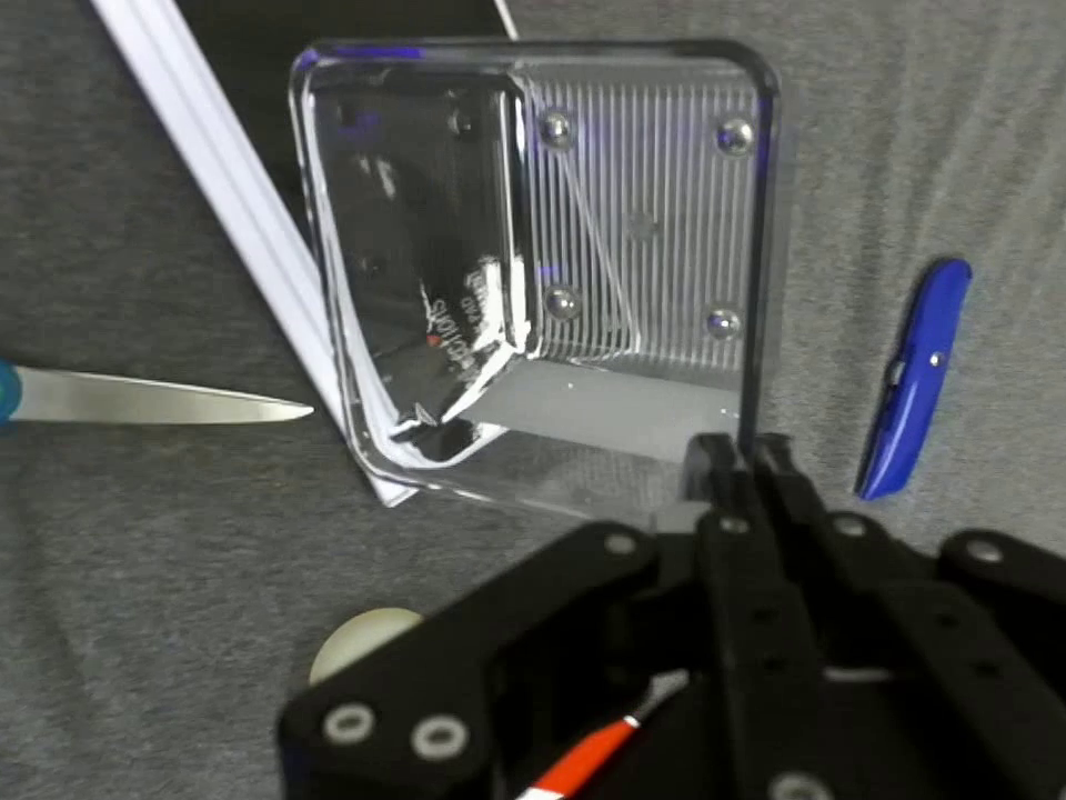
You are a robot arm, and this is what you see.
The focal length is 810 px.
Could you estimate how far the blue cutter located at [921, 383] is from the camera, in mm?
Approximately 445 millimeters.

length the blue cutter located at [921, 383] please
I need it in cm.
Approximately 14.1 centimeters.

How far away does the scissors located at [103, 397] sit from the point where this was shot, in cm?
Approximately 26.7 centimeters.

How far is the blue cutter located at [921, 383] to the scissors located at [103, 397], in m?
Approximately 0.382 meters.

